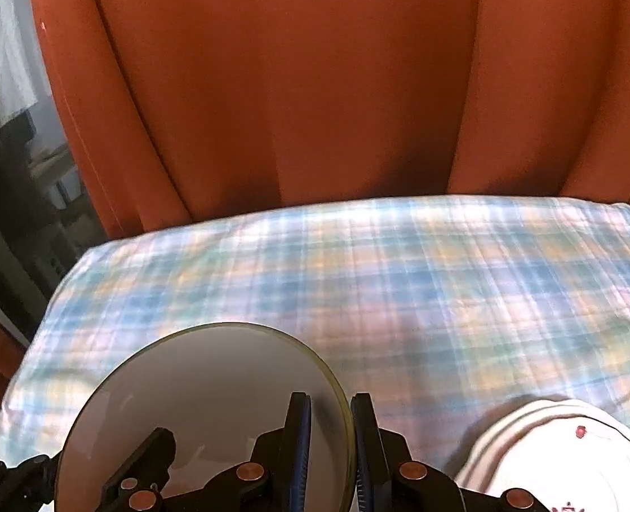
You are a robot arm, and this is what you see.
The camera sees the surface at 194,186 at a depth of fifty-three centimetres.
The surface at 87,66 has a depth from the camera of thirty-six centimetres.
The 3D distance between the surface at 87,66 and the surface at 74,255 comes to one hundred thirty-seven centimetres.
